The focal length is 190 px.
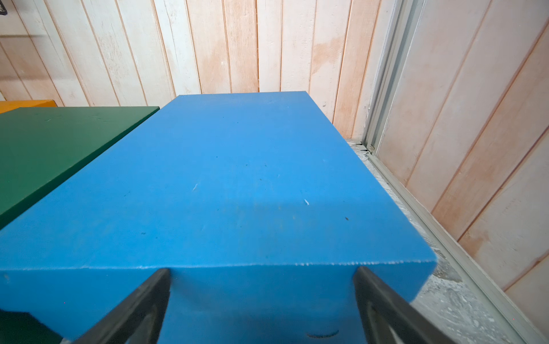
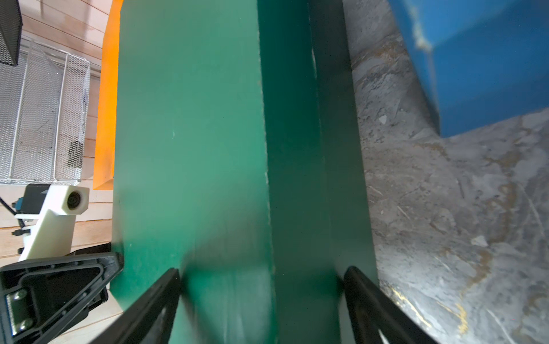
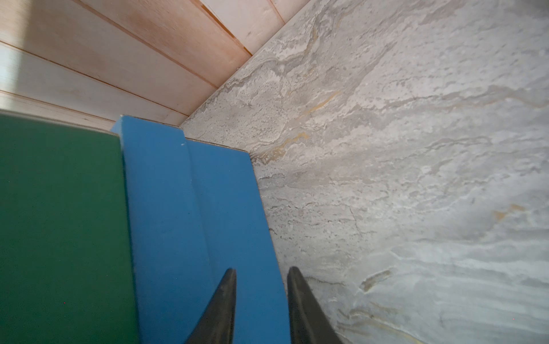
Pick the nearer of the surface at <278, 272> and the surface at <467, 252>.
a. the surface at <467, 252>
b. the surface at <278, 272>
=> a
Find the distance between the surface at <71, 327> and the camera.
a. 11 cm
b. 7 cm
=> b
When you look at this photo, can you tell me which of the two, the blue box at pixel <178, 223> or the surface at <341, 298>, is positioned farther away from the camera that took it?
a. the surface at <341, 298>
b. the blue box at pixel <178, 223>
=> a
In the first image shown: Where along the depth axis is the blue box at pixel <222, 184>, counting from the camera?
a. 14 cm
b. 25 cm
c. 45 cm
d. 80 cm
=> a
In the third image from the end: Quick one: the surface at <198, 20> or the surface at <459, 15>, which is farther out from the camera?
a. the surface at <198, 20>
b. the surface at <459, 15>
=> a
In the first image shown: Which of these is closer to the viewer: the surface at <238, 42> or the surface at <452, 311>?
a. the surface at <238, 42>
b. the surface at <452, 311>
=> b
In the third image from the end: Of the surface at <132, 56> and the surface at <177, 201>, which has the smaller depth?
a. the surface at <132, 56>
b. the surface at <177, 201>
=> b
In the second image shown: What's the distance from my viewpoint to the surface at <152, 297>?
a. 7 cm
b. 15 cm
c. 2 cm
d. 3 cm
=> a
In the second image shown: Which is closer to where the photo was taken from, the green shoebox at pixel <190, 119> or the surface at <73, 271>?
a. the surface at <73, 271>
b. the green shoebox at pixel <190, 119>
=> b
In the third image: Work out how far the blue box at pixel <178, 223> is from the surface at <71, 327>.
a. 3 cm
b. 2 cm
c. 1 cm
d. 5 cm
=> d
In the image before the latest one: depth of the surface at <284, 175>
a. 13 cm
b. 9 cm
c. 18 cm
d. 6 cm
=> d
